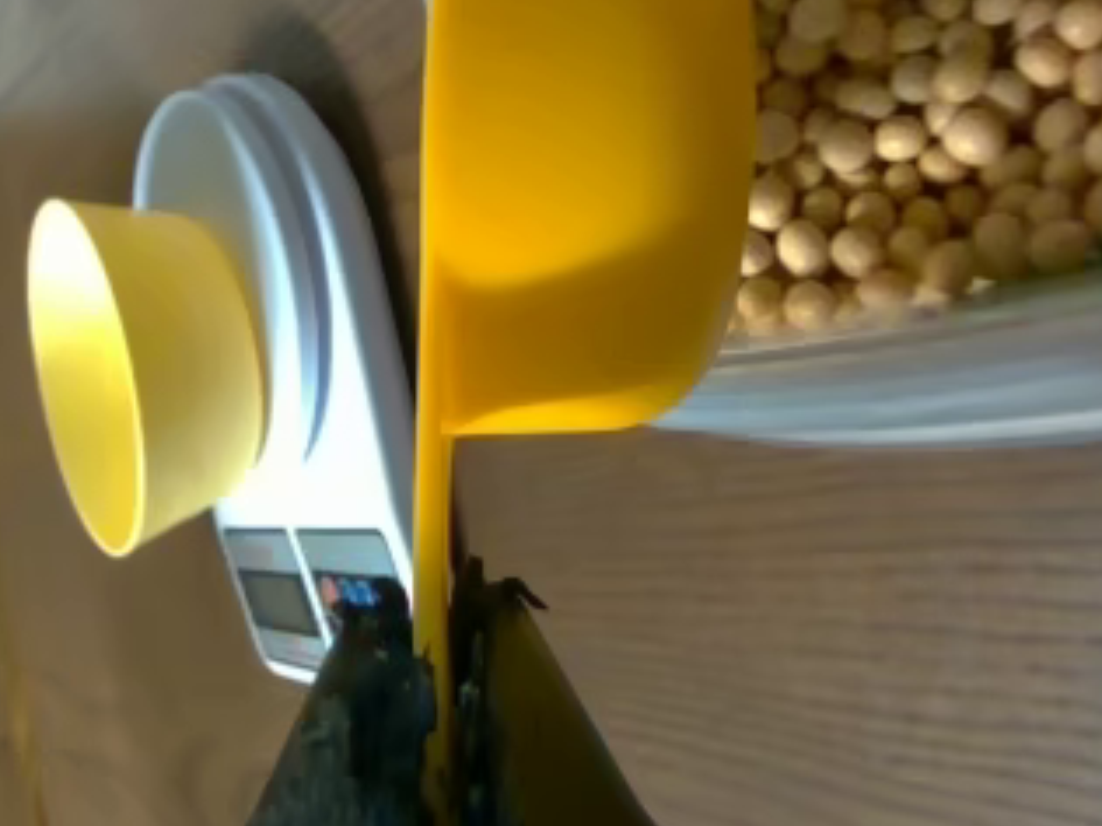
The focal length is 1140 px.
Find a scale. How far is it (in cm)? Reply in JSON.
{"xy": [246, 166], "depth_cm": 35.4}
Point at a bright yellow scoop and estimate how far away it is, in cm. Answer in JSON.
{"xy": [589, 113], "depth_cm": 9.9}
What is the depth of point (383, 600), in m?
0.354
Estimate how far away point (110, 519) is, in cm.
39.6
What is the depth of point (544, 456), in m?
0.305
